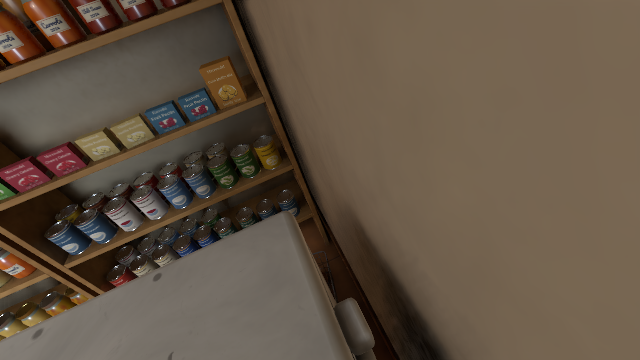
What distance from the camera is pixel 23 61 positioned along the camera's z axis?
25.98 inches

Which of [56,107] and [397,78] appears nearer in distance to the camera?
[397,78]

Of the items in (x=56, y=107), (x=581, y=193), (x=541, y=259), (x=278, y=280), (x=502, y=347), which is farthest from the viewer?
(x=56, y=107)

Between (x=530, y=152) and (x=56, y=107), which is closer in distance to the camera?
(x=530, y=152)

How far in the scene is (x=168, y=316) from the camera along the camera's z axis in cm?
32.9

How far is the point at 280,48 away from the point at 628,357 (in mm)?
544

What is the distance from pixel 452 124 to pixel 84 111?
125.1 cm

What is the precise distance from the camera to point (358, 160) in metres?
0.335

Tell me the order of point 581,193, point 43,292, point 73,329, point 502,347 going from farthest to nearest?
1. point 43,292
2. point 73,329
3. point 502,347
4. point 581,193

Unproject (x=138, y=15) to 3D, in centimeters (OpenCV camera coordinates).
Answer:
(-44.2, -40.1, 68.2)

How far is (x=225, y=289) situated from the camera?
335 mm

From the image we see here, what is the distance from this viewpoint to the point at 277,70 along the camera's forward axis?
0.687 m

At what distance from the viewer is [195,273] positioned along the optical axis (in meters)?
0.366

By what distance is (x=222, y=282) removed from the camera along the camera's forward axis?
34.4 centimetres

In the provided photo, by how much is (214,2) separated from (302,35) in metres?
0.520

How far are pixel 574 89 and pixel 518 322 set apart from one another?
0.139 m

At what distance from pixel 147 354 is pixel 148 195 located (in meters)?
0.791

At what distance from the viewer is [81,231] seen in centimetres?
99.5

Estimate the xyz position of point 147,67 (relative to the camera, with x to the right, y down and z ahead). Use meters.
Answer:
(-0.602, -0.393, 0.977)

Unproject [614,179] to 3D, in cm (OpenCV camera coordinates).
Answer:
(8.5, 0.0, 8.1)

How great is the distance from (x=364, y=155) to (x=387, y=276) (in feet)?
0.879

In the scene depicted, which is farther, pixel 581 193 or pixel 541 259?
pixel 541 259

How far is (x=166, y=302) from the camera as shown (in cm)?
34.4
